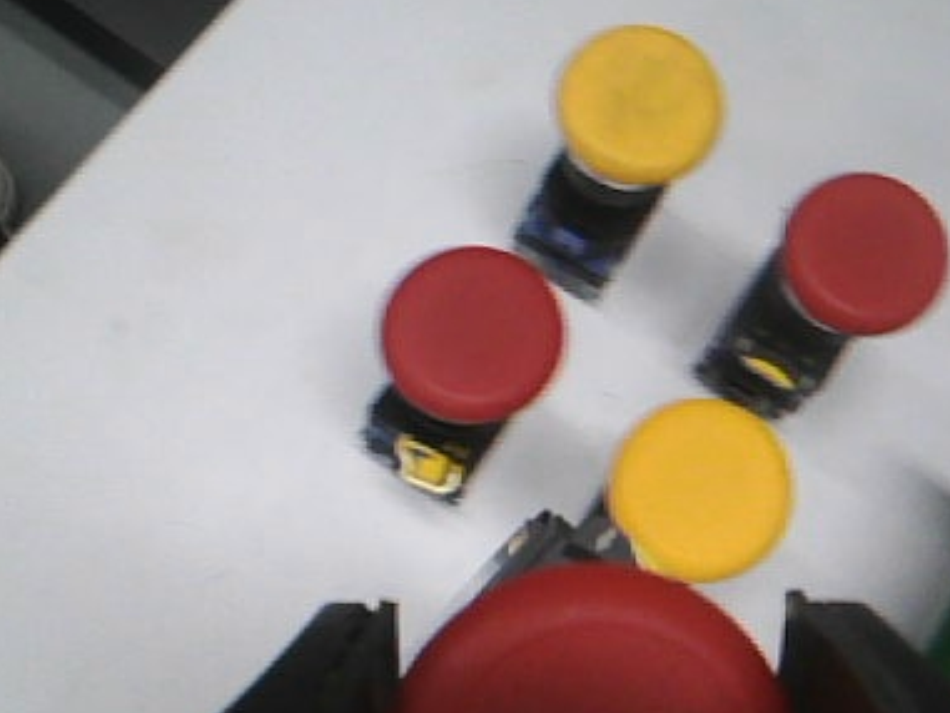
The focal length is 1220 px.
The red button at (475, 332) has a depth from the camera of 10 inches.
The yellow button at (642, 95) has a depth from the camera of 10 inches.
